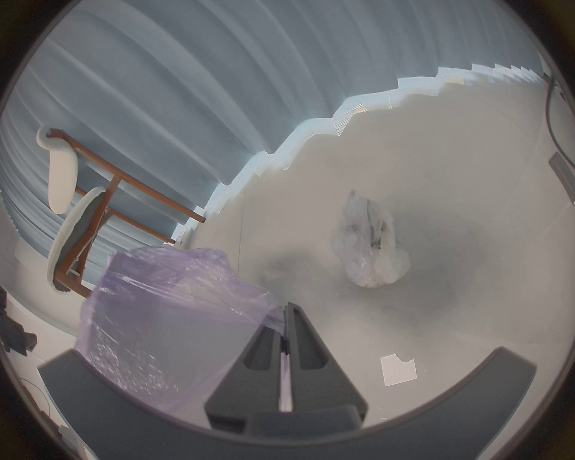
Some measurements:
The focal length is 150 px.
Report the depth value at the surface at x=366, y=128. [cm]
34.2 cm
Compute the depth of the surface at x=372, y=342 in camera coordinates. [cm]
15.7 cm
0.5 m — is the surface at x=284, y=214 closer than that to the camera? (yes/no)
yes
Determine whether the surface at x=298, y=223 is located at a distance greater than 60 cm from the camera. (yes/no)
no
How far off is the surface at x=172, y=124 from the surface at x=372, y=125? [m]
0.572 m
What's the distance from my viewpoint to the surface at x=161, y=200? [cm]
48.7 cm
